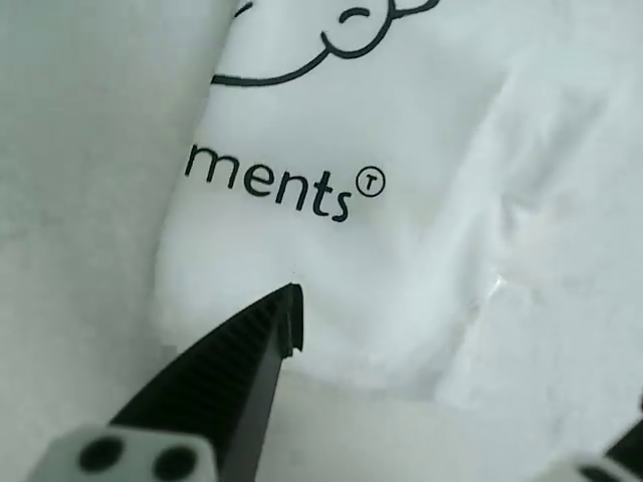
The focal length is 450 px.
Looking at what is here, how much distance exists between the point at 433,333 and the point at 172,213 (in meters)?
0.137

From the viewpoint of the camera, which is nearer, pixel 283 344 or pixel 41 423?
pixel 283 344

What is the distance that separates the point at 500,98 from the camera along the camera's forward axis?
189 millimetres

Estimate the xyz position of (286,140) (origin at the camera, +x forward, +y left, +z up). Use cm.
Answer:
(20.2, 2.0, 4.5)

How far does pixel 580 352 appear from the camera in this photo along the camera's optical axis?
0.212m

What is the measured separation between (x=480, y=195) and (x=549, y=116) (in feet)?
0.136

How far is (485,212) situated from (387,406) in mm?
107

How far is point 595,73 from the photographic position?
0.602ft

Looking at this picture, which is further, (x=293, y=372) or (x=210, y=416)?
(x=293, y=372)

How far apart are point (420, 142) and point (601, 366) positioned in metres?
0.135

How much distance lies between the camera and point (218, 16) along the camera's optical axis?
0.192 metres

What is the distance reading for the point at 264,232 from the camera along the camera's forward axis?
212 mm

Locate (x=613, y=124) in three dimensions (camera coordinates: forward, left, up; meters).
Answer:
(0.187, -0.116, 0.048)

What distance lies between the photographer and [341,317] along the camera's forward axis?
0.219 meters

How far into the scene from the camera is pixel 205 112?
202mm

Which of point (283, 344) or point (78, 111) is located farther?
point (78, 111)

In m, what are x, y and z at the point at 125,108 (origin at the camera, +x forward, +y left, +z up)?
(0.205, 0.093, 0.060)

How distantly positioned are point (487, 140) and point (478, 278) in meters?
0.062

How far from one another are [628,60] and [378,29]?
0.331 feet

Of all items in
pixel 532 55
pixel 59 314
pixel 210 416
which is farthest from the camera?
pixel 59 314

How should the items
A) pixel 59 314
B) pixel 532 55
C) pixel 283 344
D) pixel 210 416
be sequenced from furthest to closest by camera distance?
pixel 59 314, pixel 532 55, pixel 283 344, pixel 210 416

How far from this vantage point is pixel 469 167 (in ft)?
0.645

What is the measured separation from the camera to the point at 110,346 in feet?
0.774
